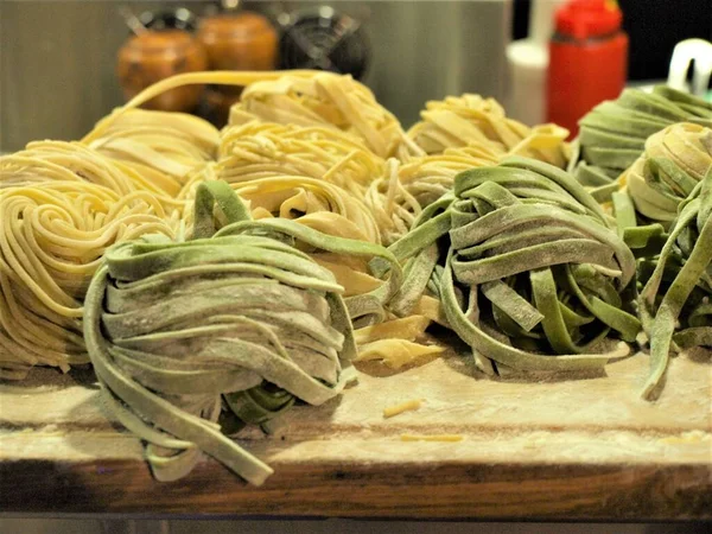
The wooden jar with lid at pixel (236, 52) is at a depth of 1180 mm.
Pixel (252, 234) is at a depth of 740 mm.
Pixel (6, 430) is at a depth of 721 mm.
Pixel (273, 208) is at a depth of 814 mm.
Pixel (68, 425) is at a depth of 721 mm.
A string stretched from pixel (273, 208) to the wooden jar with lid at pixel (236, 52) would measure 400 mm.
